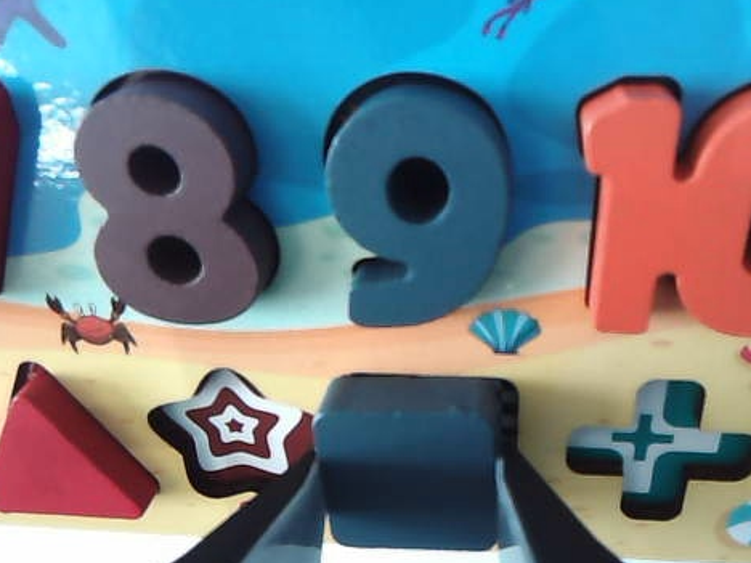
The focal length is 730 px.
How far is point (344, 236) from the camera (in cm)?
12.3
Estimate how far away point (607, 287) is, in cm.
11.5
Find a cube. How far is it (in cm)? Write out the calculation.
Position in the image: (405, 477)
Endpoints: (317, 459), (497, 465)
Apparent span = sqrt((497 - 317)**2 + (465 - 459)**2) = 180 px
True span ~ 3.0 cm
Distance = focal length * true span / apparent span = 730 * 3.0 / 180 = 12.2 cm
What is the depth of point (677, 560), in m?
0.16
